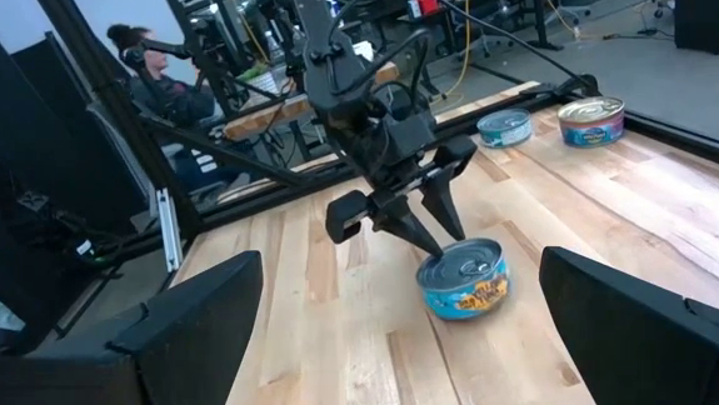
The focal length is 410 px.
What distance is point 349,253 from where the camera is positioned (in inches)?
21.37

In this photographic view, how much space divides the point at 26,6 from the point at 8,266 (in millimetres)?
2298

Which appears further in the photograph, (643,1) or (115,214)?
(643,1)

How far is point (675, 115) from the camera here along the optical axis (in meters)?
2.230

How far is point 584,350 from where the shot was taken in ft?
0.291

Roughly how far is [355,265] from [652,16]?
4.772 m

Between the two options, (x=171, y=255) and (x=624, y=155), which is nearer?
(x=624, y=155)

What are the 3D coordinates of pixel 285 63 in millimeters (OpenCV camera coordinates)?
(-351, -665, 1963)

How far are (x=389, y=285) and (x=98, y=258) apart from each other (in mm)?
648

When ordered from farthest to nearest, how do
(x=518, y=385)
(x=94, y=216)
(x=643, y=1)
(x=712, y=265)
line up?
1. (x=643, y=1)
2. (x=94, y=216)
3. (x=712, y=265)
4. (x=518, y=385)

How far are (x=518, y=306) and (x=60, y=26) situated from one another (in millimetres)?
739

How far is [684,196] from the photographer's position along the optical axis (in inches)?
16.10

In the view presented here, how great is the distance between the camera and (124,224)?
3.809 metres

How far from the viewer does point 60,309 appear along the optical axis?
2.646m

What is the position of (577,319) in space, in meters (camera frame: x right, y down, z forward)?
(0.050, 0.027, 0.091)

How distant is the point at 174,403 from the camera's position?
6.9cm

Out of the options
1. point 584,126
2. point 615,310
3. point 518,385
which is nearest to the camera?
point 615,310

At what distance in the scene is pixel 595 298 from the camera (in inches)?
3.32

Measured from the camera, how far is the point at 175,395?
0.226 feet

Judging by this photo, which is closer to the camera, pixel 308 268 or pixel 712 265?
pixel 712 265

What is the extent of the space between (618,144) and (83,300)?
128.53 inches

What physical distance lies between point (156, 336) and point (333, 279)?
17.53 inches

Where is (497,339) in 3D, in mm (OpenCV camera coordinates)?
(117, 116, 342)
